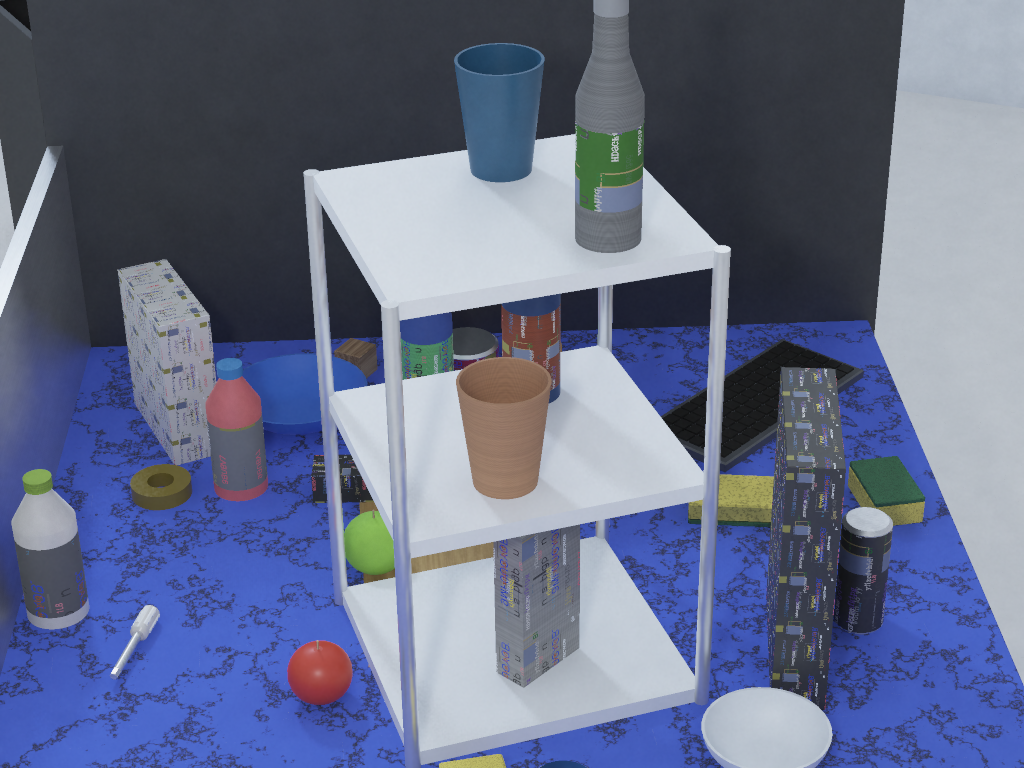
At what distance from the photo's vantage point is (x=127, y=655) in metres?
2.075

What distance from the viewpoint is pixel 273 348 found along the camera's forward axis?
266.8cm

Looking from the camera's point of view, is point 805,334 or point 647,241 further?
point 805,334

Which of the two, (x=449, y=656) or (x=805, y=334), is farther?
(x=805, y=334)

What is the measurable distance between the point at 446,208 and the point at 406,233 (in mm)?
63

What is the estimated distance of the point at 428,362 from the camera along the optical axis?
2.425 m

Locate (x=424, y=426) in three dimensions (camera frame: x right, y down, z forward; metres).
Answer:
(-0.088, 0.043, 1.981)

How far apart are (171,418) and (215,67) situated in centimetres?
45.4

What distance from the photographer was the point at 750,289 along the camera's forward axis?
2.682 metres

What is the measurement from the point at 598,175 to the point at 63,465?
98.3 cm

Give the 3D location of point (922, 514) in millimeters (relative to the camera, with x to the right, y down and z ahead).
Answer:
(476, 151, 2284)

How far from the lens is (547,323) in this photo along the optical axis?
6.455 ft

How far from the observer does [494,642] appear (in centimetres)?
208.0

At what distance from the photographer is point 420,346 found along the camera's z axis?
241.3cm

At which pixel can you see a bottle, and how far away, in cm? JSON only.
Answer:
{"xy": [609, 138], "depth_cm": 169.9}

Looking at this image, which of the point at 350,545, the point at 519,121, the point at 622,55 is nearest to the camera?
the point at 622,55

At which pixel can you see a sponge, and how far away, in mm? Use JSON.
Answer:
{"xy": [740, 501], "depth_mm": 2283}

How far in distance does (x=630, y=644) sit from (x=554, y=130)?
2.528 feet

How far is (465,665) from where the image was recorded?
6.717 feet
